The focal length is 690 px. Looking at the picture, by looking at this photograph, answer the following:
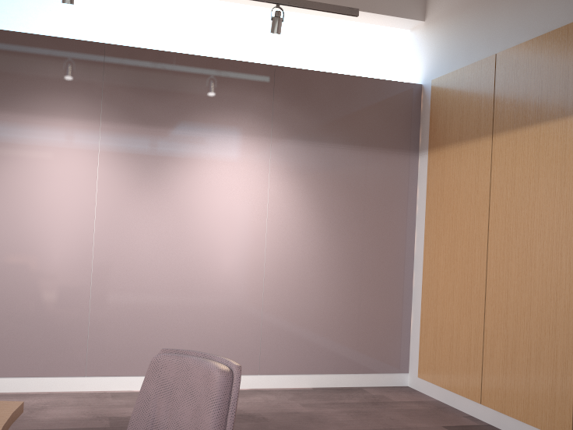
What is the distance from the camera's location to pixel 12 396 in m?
5.64

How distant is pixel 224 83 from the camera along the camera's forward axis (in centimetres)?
638

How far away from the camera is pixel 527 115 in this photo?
17.5 feet

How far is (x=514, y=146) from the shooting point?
545 cm

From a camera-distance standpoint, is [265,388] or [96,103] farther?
[265,388]

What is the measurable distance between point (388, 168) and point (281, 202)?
1.17m

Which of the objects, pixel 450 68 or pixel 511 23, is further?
pixel 450 68

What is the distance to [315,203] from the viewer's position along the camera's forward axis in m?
6.63

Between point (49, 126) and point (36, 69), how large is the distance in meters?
0.49

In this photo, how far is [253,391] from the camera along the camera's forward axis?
6302 millimetres

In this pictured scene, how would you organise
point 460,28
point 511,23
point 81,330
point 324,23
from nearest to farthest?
point 511,23 → point 81,330 → point 460,28 → point 324,23

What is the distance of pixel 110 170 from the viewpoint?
19.9 ft

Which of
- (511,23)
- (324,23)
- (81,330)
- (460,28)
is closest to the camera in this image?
(511,23)

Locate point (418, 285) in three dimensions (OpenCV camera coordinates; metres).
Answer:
(1.30, 0.70, 6.82)

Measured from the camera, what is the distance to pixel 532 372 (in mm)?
5069

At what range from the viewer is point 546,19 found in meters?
5.18

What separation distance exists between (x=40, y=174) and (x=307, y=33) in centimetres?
296

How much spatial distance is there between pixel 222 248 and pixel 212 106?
4.30 ft

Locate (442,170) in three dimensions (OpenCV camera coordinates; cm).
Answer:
(147, -42, 649)

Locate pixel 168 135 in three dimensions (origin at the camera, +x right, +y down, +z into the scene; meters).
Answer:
(-1.06, -0.71, 6.22)

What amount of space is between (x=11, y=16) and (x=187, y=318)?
311cm

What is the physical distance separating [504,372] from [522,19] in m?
2.79

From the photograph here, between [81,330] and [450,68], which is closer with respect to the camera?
[81,330]
